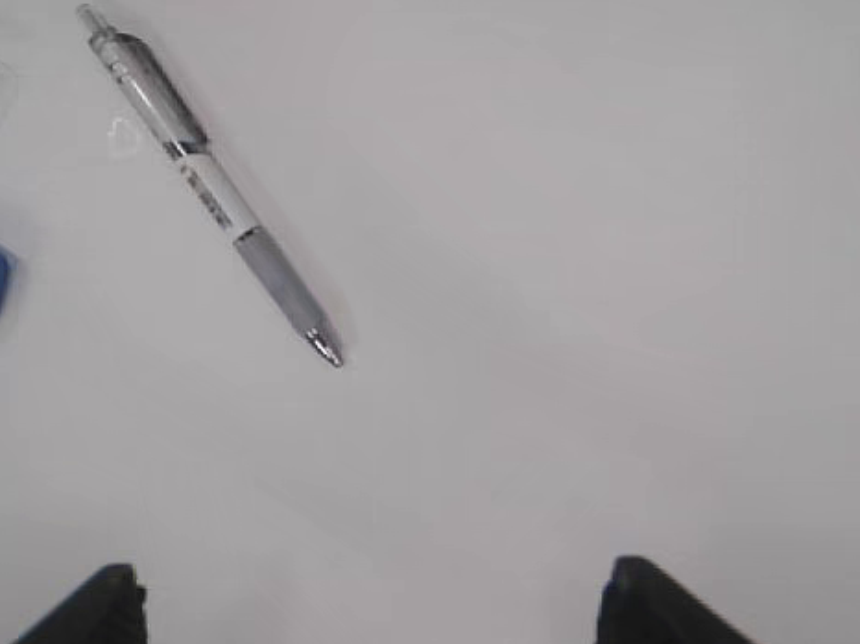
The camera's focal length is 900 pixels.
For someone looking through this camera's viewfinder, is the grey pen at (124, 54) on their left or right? left
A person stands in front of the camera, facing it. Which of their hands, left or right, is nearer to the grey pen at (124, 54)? right
